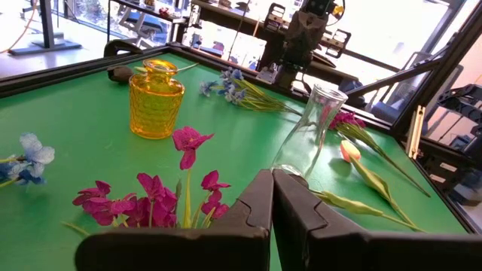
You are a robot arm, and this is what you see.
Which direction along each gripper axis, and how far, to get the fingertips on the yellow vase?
4.9 in to the left, then 0.0 in up, then 8.7 in forward
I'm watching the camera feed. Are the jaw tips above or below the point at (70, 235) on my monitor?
above
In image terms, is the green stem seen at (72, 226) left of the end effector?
yep
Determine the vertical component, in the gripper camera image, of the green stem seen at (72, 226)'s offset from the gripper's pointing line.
3.5 in down
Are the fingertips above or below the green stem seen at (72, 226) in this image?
above
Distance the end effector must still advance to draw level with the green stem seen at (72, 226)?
3.0 in
